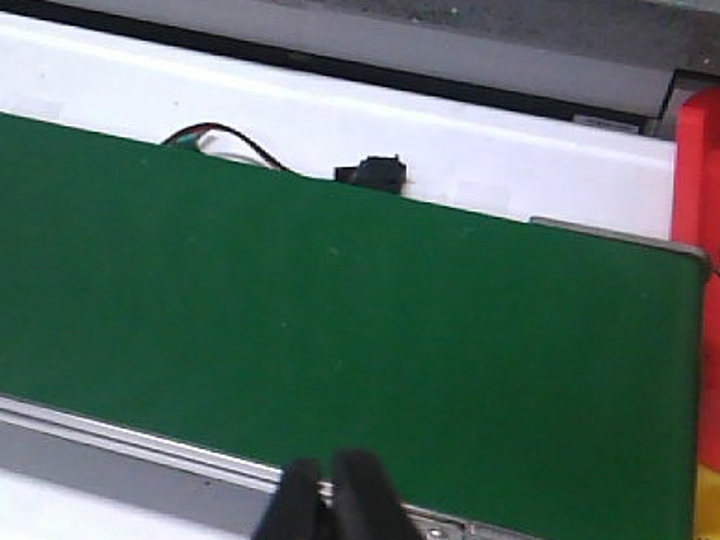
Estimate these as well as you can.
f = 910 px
From where the picture was taken, the spot at (546, 284) is about 391 mm away.
Measured from the camera, the red tray near (717, 227) is 509 mm away.
Between the spot at (427, 147) and the spot at (433, 470), the more distant from the lens is the spot at (427, 147).
Measured from the camera, the spot at (91, 307) is 377 mm away.
The red tray near (717, 227) lies at a distance from the spot at (140, 351) of about 322 mm.
The spot at (362, 101) appears at a camera distance of 573 mm.
